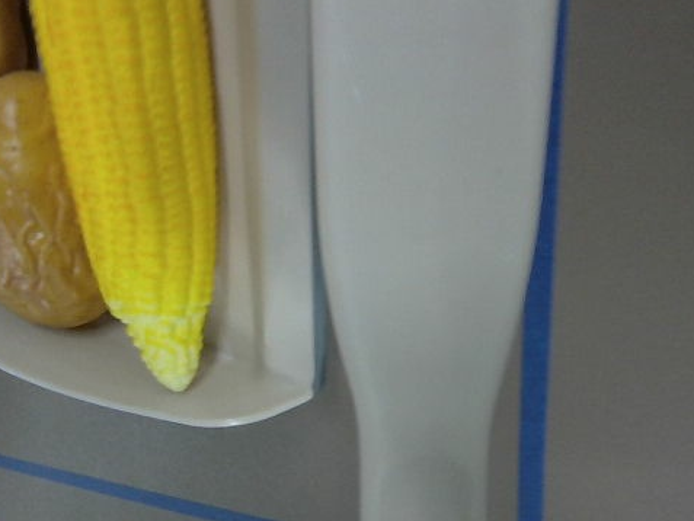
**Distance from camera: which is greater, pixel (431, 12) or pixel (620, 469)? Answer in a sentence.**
Pixel (620, 469) is further away.

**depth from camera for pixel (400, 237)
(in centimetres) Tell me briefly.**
Approximately 9.7 centimeters.

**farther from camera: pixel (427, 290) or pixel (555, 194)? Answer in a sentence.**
Pixel (555, 194) sits farther back.

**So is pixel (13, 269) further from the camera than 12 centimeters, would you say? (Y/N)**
Y.

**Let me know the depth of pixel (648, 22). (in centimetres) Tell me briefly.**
Looks like 19.2 centimeters.

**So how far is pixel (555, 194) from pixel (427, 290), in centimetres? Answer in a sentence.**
I'd say 13.5 centimeters.

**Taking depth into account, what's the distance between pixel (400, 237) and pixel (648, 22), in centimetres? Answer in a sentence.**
My estimate is 13.8 centimeters.

